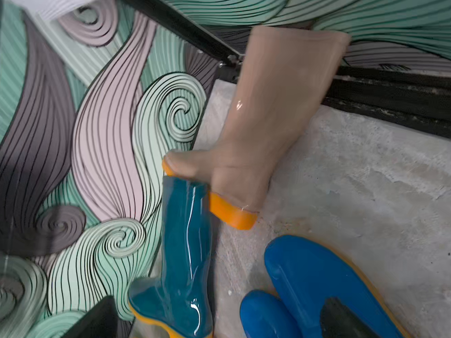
Comparing distances from the fingertips to the blue boot at (167,299) and to the beige boot at (238,169), the shorter one belongs to the beige boot.
